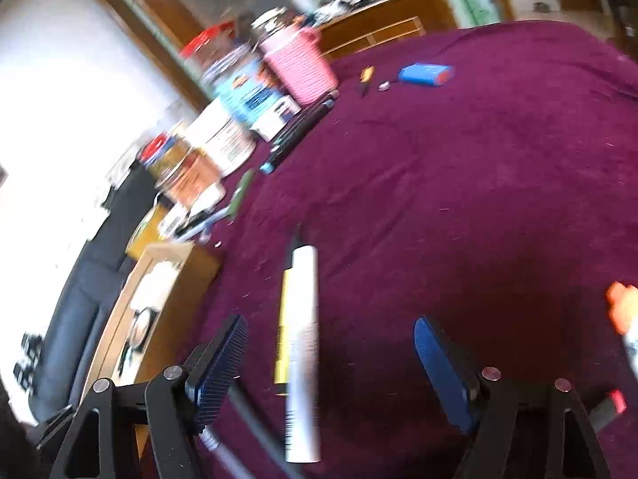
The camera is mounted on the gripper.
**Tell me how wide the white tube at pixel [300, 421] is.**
Around 17 mm, I'd say.

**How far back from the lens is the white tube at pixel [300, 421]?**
Approximately 122 mm.

